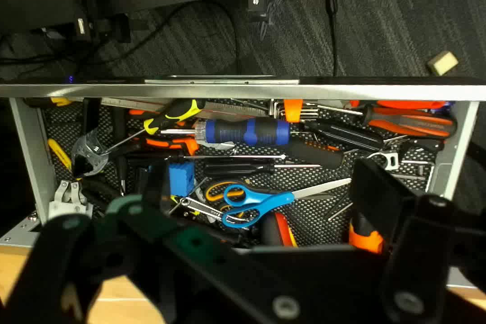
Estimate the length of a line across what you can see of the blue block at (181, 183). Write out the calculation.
True span ≈ 5.1 cm
Endpoints: (181, 163), (181, 196)
Apparent span = 196 - 163 = 33 px
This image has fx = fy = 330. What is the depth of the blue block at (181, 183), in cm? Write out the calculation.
Depth = focal length · true span / apparent span = 330 · 5.1 / 33 = 51.0 cm
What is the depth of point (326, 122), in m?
0.48
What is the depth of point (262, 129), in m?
0.47
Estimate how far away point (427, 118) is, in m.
0.45
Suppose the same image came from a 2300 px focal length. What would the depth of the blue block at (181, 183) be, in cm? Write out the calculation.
Depth = focal length · true span / apparent span = 2300 · 5.1 / 33 = 355.5 cm
